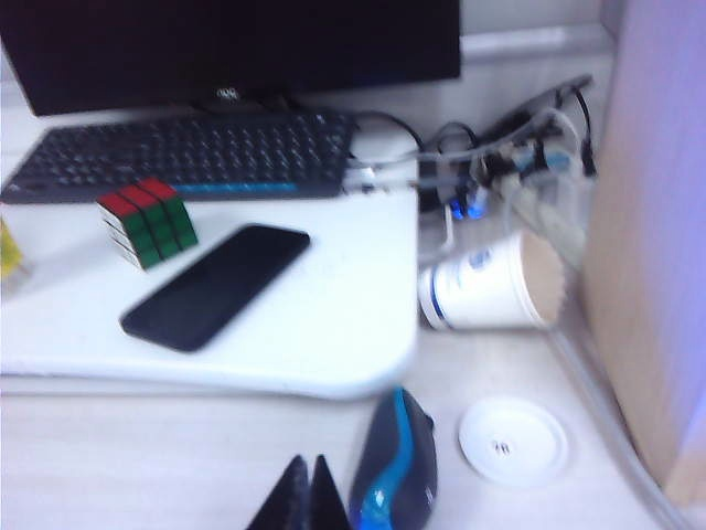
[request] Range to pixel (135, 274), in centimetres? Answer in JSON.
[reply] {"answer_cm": 46.4}
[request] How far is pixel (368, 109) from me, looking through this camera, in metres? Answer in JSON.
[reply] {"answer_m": 0.686}
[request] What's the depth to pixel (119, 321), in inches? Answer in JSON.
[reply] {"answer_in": 15.3}
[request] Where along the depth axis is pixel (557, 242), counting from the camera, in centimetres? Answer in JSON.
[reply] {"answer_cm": 49.9}
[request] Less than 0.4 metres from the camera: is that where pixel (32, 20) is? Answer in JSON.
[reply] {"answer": false}
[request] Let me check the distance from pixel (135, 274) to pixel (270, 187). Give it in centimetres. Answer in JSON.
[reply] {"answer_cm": 16.4}
